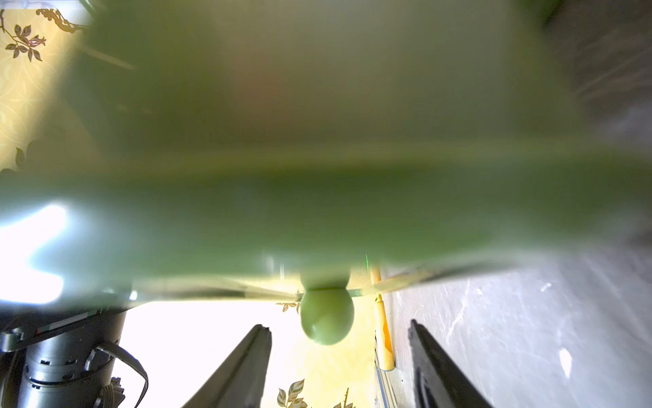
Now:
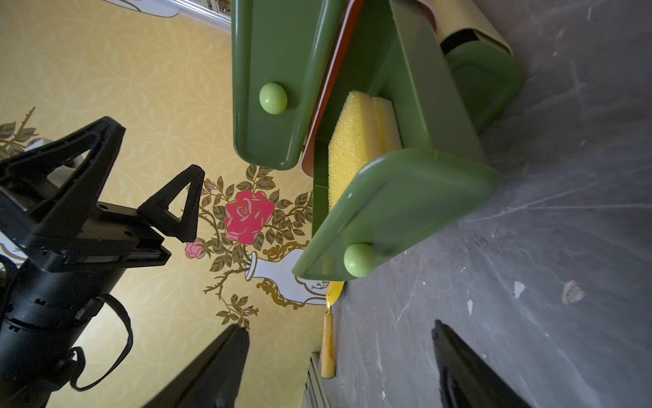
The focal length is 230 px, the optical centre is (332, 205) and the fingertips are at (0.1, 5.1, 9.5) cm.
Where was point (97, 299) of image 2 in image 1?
[97, 349]
